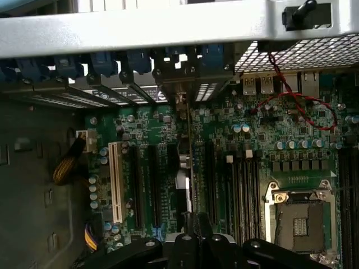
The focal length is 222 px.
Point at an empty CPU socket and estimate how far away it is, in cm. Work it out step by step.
Pixel: (300, 221)
Edges: (264, 219), (335, 216)
Apparent size = sqrt((335 - 264)^2 + (219 - 216)^2) = 71 px
True size ≈ 7.7 cm
Distance = focal length * true size / apparent size = 222 * 7.7 / 71 = 24.1 cm
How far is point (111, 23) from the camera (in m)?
0.09
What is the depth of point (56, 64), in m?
0.12
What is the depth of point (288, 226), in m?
0.24
